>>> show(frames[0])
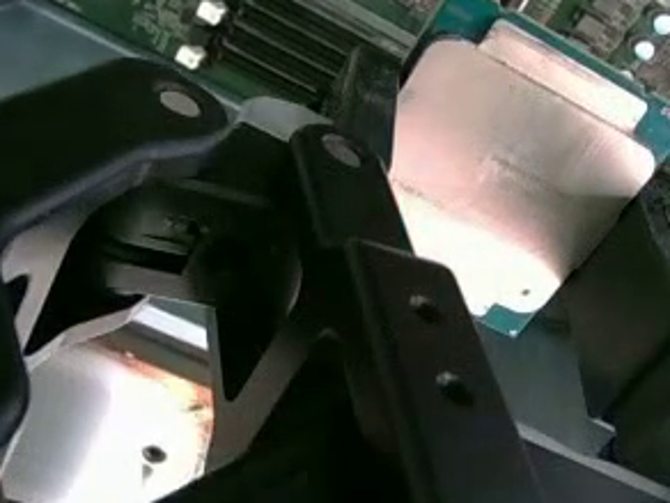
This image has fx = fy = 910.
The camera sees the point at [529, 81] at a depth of 0.13 m.
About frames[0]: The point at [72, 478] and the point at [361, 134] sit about 0.36 m from each other.
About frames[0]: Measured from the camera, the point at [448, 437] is 0.07 m away.
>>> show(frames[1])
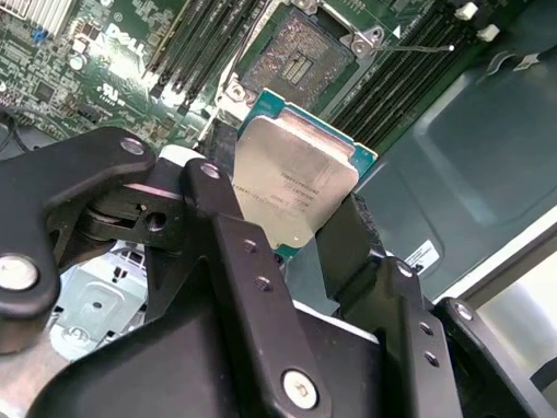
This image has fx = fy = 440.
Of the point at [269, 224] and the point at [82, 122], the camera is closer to the point at [269, 224].
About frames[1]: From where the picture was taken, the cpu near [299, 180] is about 0.15 m away.
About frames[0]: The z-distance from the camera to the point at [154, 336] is 0.48 m.
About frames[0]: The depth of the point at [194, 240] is 0.11 m.
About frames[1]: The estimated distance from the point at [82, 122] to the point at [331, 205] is 0.22 m.
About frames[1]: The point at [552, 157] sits 0.20 m from the camera.
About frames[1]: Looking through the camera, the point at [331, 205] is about 0.15 m away.
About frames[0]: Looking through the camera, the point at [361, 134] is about 0.12 m away.
